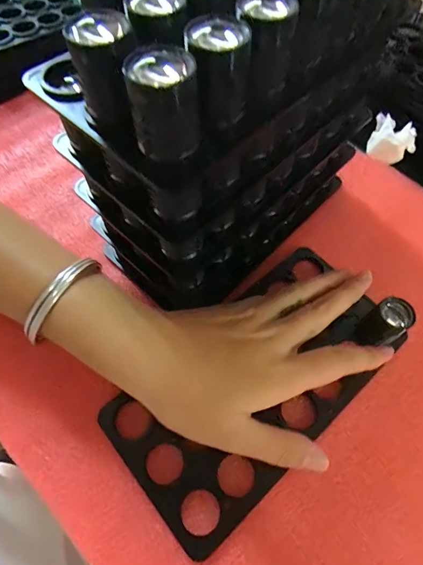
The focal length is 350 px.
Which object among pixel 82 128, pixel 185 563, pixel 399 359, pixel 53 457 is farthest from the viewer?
pixel 399 359

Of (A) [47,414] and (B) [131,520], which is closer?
(B) [131,520]

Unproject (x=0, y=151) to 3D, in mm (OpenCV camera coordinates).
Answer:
(-193, -119, 324)

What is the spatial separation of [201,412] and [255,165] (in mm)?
133

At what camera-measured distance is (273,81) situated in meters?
0.150

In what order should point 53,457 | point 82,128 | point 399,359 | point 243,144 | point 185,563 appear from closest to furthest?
point 82,128 < point 243,144 < point 185,563 < point 53,457 < point 399,359

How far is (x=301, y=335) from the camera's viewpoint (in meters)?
0.214

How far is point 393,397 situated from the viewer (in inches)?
9.05

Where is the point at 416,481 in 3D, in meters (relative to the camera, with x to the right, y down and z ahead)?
(0.122, 0.118, 0.209)

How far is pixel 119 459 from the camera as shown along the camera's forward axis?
21.5 cm

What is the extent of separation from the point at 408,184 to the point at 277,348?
0.222 meters

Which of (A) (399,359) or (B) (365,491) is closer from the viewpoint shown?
(B) (365,491)

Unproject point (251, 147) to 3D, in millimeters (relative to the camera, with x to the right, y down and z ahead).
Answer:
(20, -67, 174)

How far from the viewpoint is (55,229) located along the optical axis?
29.1 cm

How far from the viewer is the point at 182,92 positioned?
0.370 feet

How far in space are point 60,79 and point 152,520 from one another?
23.1 cm

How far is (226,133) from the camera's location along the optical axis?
15.1cm

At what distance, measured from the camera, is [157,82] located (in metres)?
0.106

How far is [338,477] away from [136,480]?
12.0cm

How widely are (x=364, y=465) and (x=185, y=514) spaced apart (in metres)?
0.110

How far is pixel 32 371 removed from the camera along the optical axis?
232 millimetres

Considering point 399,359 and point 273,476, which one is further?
point 399,359

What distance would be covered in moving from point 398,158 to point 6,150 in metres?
0.358
